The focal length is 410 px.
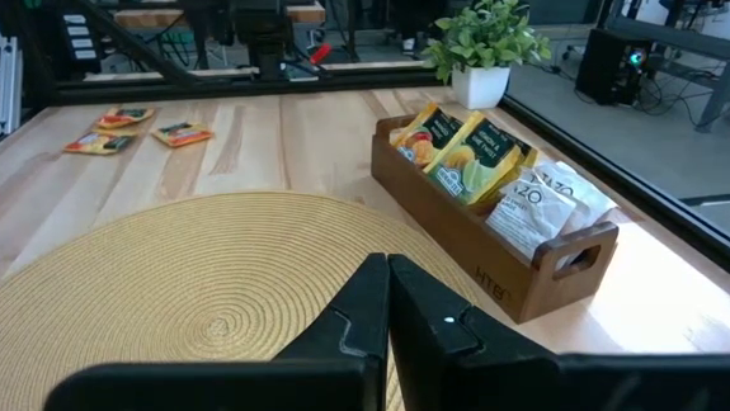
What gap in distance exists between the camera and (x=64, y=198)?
0.42 metres

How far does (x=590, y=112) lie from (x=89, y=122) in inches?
135.15

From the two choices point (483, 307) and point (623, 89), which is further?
point (623, 89)

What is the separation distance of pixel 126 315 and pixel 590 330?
0.33m

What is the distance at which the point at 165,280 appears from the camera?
31.7cm

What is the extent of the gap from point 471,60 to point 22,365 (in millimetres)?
603

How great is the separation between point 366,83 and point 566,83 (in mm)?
3733

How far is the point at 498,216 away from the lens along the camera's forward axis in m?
0.32

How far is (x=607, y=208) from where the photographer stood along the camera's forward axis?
0.28 meters

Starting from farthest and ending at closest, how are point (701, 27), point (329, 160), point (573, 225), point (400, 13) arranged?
point (400, 13) > point (701, 27) > point (329, 160) > point (573, 225)

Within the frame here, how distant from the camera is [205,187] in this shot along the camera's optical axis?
44.2 centimetres

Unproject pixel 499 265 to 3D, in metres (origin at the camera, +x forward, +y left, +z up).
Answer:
(0.304, -0.099, -0.044)

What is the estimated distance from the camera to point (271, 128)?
586 mm

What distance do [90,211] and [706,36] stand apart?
3.52m

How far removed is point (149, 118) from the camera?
62.0 centimetres

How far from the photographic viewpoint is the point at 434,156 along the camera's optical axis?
1.304ft

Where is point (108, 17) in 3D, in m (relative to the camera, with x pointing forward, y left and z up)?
(0.608, 0.388, 0.285)

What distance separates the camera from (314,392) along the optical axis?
0.04 meters

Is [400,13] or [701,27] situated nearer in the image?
[701,27]

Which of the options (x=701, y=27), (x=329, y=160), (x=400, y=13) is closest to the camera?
(x=329, y=160)

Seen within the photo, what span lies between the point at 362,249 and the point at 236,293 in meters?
0.11

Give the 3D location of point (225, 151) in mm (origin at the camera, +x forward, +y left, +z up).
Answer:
(522, 179, 69)
